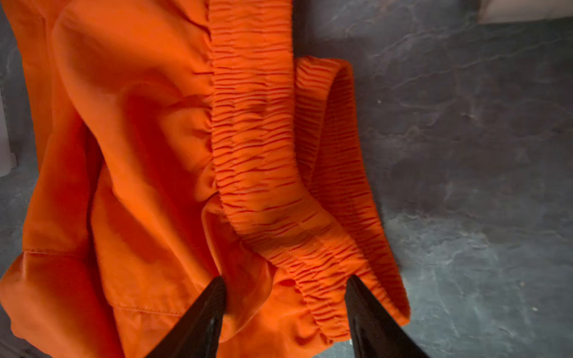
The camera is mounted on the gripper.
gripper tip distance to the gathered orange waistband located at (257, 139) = 7 centimetres
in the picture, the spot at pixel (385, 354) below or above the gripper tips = below
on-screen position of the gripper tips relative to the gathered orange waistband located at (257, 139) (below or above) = below
